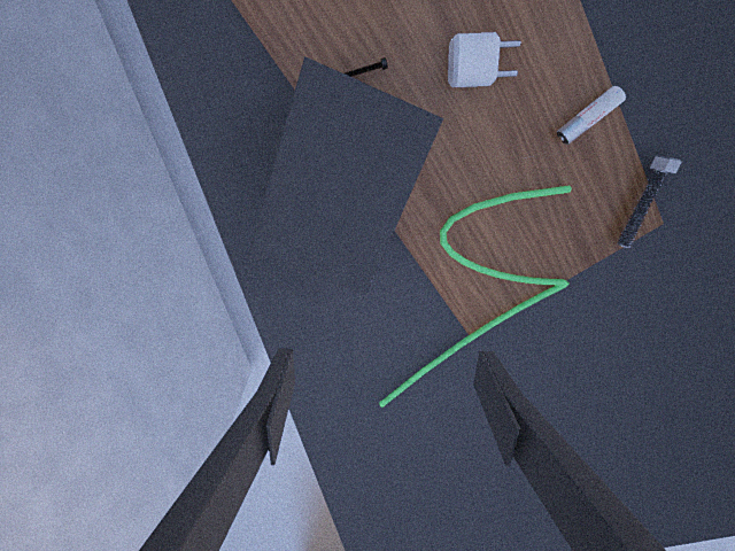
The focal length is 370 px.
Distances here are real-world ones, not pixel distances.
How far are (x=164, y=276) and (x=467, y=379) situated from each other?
0.732 m

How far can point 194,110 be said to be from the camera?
290 millimetres

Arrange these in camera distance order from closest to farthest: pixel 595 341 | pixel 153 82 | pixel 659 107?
pixel 659 107
pixel 595 341
pixel 153 82

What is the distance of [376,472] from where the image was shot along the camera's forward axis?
0.465 m

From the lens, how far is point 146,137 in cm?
89.4

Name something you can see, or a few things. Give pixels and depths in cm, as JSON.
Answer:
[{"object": "box", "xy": [340, 178], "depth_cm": 22.5}, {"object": "bolt", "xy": [369, 68], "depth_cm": 27.6}, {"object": "plug", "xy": [477, 59], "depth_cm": 26.3}, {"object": "battery", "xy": [590, 115], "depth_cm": 28.9}]

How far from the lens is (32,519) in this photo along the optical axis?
0.464 meters

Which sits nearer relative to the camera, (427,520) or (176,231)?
(427,520)

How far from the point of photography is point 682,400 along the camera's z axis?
43.7cm

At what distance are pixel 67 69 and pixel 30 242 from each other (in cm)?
36.7

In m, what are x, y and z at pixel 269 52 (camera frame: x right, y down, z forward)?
(-0.072, -0.165, 0.274)

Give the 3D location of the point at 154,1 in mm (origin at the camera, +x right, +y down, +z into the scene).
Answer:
(-150, -192, 261)

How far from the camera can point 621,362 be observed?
41.0 centimetres

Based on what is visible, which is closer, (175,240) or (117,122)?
(117,122)

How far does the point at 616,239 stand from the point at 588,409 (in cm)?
21.3

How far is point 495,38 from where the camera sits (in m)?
0.259

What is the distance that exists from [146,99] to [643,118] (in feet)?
3.275

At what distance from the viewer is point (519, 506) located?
50.5 centimetres
